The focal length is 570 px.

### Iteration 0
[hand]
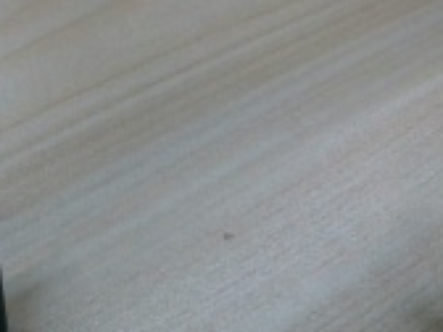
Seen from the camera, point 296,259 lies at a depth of 11.1 centimeters.
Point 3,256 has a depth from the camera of 10.6 centimeters.
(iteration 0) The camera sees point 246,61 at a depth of 13.7 centimeters.

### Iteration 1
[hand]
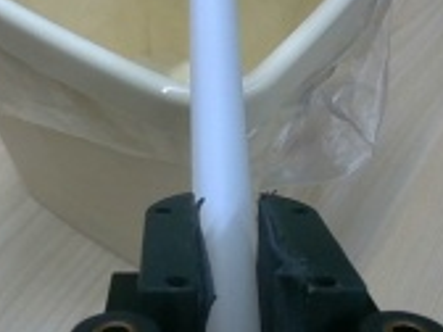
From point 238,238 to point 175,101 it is 7.4 centimeters.
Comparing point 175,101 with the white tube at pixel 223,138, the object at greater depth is point 175,101.

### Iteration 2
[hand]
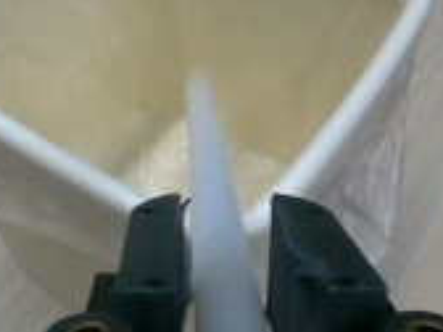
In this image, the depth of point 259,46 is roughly 29.8 centimeters.
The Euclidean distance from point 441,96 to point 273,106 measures 14.8 centimeters.

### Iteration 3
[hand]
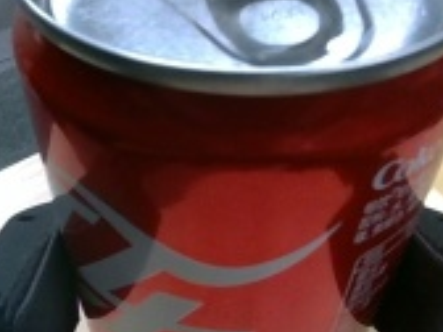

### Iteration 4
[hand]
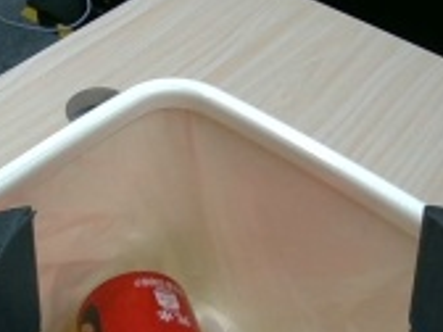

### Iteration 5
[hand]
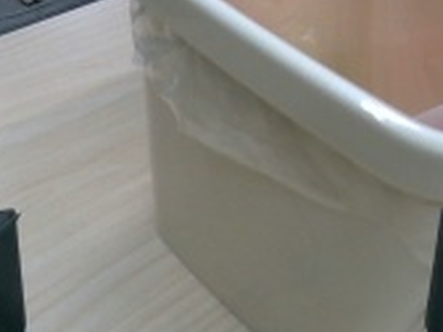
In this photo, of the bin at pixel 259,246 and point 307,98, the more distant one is the bin at pixel 259,246.
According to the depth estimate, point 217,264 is 26.4 centimeters from the camera.
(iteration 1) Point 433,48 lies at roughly 42.1 centimeters from the camera.
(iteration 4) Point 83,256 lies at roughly 24.6 centimeters from the camera.
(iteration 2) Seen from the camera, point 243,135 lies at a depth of 34.8 centimeters.
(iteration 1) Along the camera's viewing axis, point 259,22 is 33.4 centimeters out.
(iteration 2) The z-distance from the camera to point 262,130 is 33.7 centimeters.
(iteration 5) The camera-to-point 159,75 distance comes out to 21.3 centimeters.
